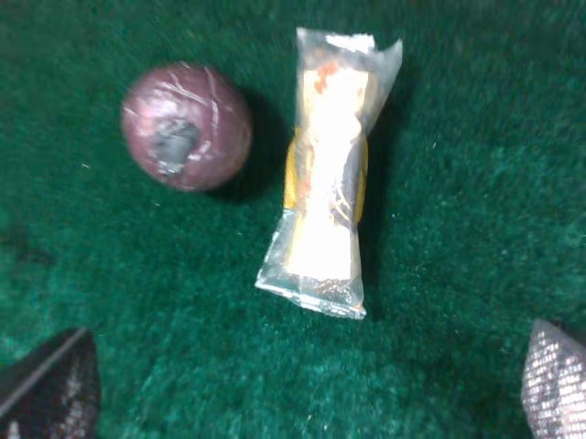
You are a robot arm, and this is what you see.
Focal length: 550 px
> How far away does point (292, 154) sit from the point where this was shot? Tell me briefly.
Maybe 10.3 inches.
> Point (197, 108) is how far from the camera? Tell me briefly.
The camera is 9.1 inches from point (197, 108).
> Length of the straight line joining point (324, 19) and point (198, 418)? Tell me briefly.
Estimated: 8.6 inches.
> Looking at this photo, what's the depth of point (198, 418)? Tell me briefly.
11.8 inches, roughly.
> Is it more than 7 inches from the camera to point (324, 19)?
yep
